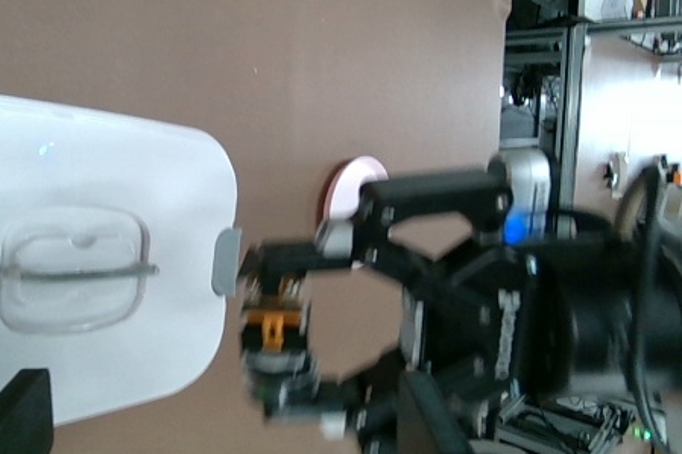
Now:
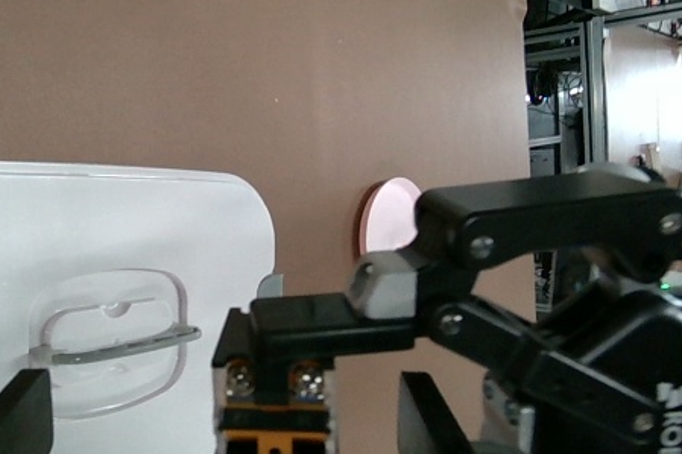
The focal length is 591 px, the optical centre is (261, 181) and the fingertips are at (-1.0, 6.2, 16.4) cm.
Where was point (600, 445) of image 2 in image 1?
[465, 330]
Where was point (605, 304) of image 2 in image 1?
[472, 249]
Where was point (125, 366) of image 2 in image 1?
[87, 293]
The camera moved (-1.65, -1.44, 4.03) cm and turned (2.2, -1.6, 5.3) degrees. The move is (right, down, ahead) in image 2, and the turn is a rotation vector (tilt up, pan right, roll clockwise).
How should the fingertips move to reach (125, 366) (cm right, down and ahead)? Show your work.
Same point in image 1: (87, 293)
Lens distortion: small
Without the rotation = (87, 293) rotated by (-2.2, 1.6, -5.3) degrees = (115, 331)
Parallax in y = 331 - 366 = -35 px
Pixels from centre = 331 - 181 = 150 px
Depth = (focal length × move down - pixels from centre × move ahead) / parallax = (591 × (-1.44) - 150 × 4.03) / (-35) = (-851.04 - 604.5) / (-35) = -1455.54 / (-35) = 41.6 cm
Right of the camera ≈ -9.7 cm
Down from the camera ≈ 13.2 cm
Offset = (right, down, depth) - fingertips = (-9.7, 13.2, 41.6) - (-1.0, 6.2, 16.4) = (-8.7, 7.0, 25.2) cm
Between the fingers? no
